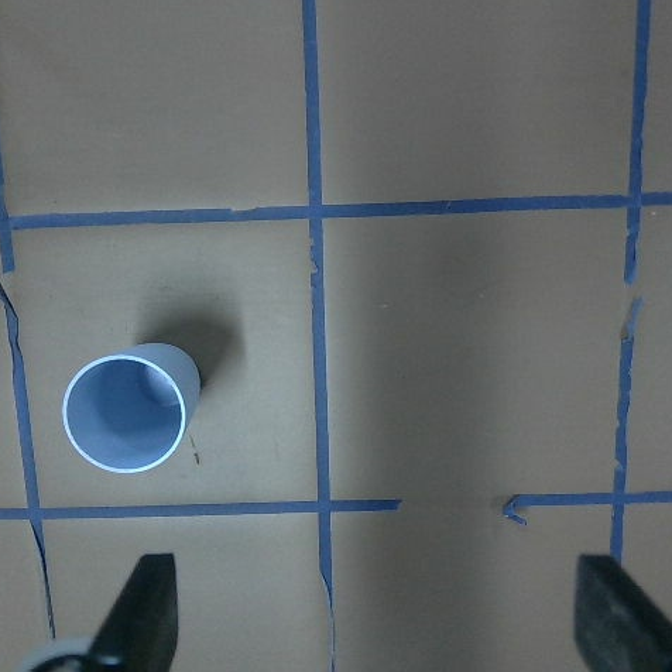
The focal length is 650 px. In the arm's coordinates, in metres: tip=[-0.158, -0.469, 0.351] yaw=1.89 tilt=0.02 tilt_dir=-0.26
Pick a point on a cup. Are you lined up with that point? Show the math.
Cup: at (129, 404)
Where the gripper would land: (342, 350)
Offset right in the picture ≈ -0.167 m
Offset up in the picture ≈ -0.036 m
Picture right, in the arm's axes = (cos(yaw), sin(yaw)) = (cos(1.89), sin(1.89)) = (-0.314, 0.949)
Picture up, in the arm's axes = (-sin(yaw), cos(yaw)) = (-0.949, -0.314)
Move = offset right × picture right + offset up × picture up = -0.167 × (-0.314, 0.949) + (-0.036) × (-0.949, -0.314) = (0.087, -0.147) m
Target = tip + move = (-0.158, -0.469) + (0.087, -0.147) = (-0.071, -0.616) m
Length of the move = √(0.087² + (-0.147)²) = 0.171 m
Lined up (within 0.02 m)? 0.171 ≥ 0.02, so no
